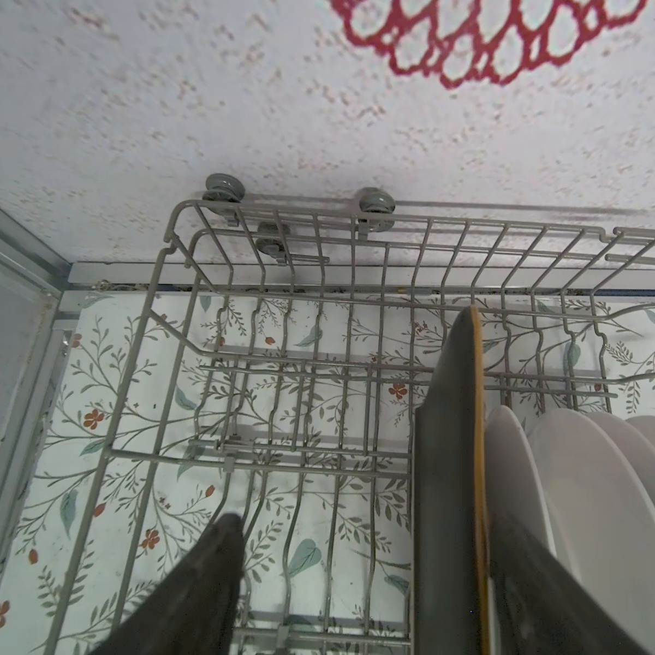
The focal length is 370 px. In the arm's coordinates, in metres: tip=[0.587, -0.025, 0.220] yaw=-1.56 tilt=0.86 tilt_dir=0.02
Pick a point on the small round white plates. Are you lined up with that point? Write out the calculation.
Small round white plates: at (615, 511)
Spot straight below the gripper: (368, 505)
Offset right in the image ≈ 0.100 m
Offset up in the image ≈ 0.003 m
Image right, in the arm's axes = (cos(yaw), sin(yaw)) = (cos(-1.56), sin(-1.56)) = (0.011, -1.000)
Image up, in the arm's axes = (-sin(yaw), cos(yaw)) = (1.000, 0.011)
Move = offset right × image right + offset up × image up = 0.100 × (0.011, -1.000) + 0.003 × (1.000, 0.011) = (0.004, -0.100) m
New position = tip + move = (0.587, -0.025) + (0.004, -0.100) = (0.591, -0.125) m
Distance to move = √(0.004² + (-0.100)²) = 0.100 m
Lined up (within 0.02 m)? 0.100 ≥ 0.02, so no
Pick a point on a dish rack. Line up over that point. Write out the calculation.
Dish rack: at (444, 238)
Spot straight below the gripper: (368, 505)
Offset right in the image ≈ 0.068 m
Offset up in the image ≈ 0.203 m
Image right, in the arm's axes = (cos(yaw), sin(yaw)) = (cos(-1.56), sin(-1.56)) = (0.011, -1.000)
Image up, in the arm's axes = (-sin(yaw), cos(yaw)) = (1.000, 0.011)
Move = offset right × image right + offset up × image up = 0.068 × (0.011, -1.000) + 0.203 × (1.000, 0.011) = (0.204, -0.066) m
New position = tip + move = (0.587, -0.025) + (0.204, -0.066) = (0.791, -0.091) m
Distance to move = √(0.204² + (-0.066)²) = 0.214 m
Already lined up (within 0.02 m)? 0.214 ≥ 0.02, so no
